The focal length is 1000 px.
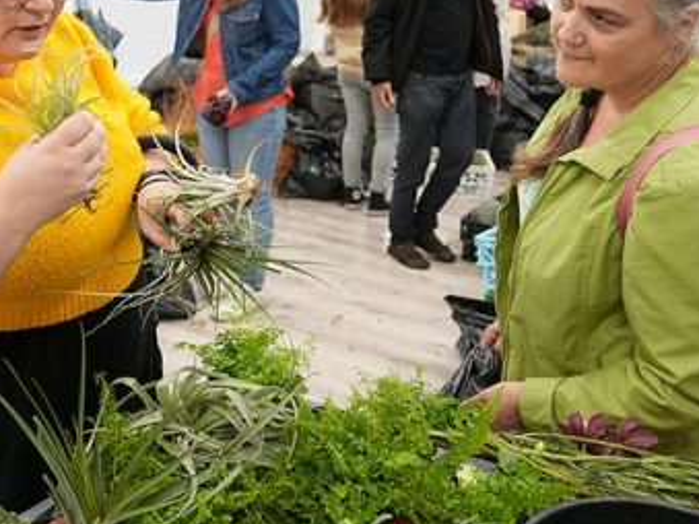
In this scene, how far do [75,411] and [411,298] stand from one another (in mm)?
3126

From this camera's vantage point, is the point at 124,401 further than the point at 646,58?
No

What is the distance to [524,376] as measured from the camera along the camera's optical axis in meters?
1.56

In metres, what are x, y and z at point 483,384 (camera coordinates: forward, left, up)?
(1.98, -0.26, -0.24)

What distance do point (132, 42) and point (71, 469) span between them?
311 inches

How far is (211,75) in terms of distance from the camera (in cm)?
386

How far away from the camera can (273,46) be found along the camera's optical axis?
12.4 feet

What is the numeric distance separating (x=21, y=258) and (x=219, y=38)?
8.83 ft

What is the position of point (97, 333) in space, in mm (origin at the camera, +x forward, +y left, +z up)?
(1470, 377, -106)

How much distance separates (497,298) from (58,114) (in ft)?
2.79

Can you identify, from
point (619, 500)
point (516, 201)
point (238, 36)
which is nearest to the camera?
point (619, 500)

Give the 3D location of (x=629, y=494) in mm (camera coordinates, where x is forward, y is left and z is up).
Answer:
(1163, -312, -260)

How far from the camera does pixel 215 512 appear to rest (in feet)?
3.32

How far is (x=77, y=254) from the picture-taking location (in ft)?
4.36

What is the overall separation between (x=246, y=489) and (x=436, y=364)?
9.32 feet

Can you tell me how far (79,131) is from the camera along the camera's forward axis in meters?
1.07

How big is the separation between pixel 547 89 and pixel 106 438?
563cm

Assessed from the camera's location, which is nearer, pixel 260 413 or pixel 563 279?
pixel 260 413

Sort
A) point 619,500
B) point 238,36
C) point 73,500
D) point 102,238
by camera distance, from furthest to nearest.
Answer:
point 238,36 > point 102,238 > point 73,500 > point 619,500

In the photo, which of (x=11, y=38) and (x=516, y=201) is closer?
(x=11, y=38)

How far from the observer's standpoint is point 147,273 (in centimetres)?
167

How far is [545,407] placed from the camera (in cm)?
138

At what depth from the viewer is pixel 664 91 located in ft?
4.73
